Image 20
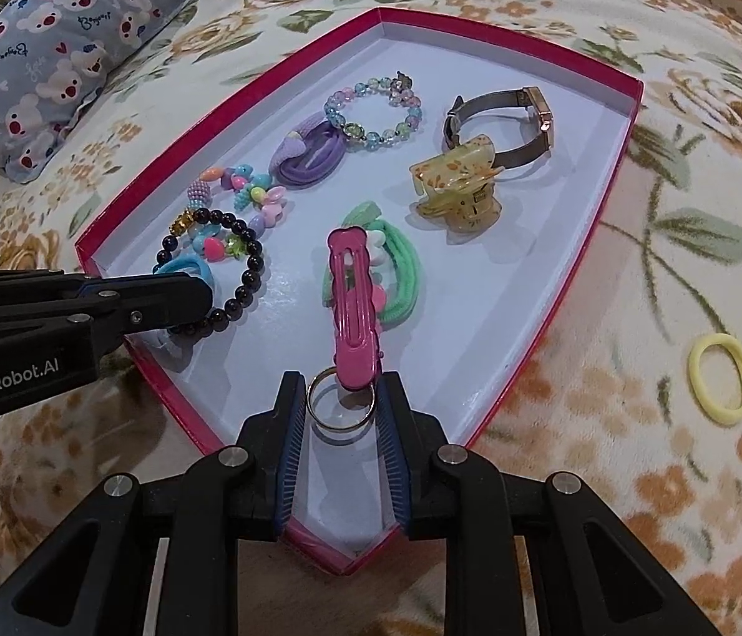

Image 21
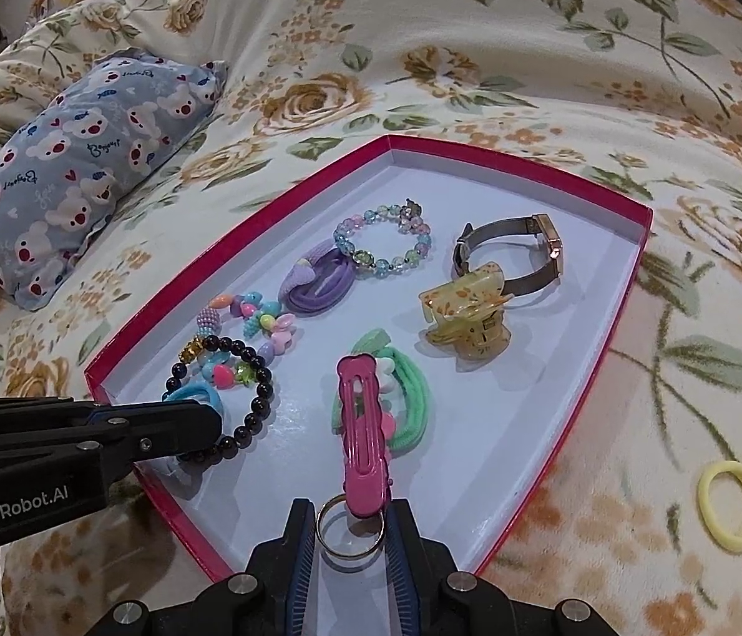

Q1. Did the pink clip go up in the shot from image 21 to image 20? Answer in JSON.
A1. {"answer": "yes"}

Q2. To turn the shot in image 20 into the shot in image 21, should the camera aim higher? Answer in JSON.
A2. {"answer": "yes"}

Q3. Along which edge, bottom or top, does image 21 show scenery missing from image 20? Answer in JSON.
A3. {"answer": "top"}

